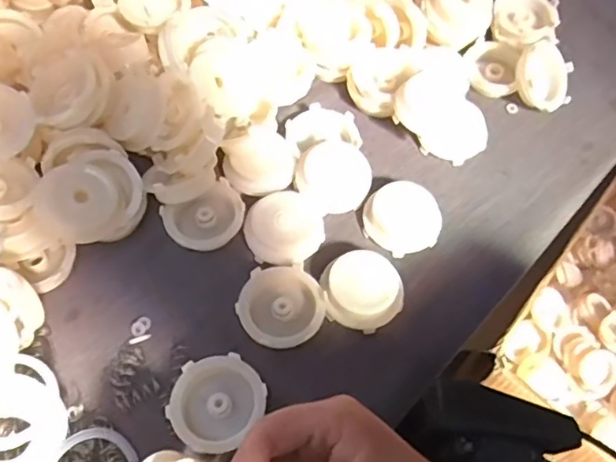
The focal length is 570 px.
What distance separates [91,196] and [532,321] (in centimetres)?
64.9

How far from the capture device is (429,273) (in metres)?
0.390

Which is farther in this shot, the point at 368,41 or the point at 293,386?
the point at 368,41

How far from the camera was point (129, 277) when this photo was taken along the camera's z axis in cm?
38.8

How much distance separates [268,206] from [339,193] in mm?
55

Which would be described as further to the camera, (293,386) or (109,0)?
(109,0)

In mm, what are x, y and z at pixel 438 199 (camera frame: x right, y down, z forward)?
(96, -24, 418)

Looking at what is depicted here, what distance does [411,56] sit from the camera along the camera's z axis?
45.2cm

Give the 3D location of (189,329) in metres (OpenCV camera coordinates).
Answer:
(-0.076, 0.063, 0.368)

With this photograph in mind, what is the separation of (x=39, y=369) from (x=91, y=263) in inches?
3.55

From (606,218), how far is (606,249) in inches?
4.33

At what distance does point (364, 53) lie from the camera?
0.455 m

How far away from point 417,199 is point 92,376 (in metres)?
0.243

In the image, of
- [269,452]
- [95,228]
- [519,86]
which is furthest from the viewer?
[519,86]

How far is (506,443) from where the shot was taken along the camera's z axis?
0.891 feet

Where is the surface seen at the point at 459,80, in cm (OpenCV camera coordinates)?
(12.1, -12.1, 45.4)

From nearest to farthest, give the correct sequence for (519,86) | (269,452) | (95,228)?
(269,452) < (95,228) < (519,86)

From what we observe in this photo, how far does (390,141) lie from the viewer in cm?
44.9

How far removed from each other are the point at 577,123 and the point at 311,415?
13.55 inches

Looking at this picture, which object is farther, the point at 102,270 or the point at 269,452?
the point at 102,270

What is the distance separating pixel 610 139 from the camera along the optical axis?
45.2 cm

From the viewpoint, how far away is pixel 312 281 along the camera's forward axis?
1.215 ft

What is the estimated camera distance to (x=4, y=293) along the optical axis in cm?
32.8
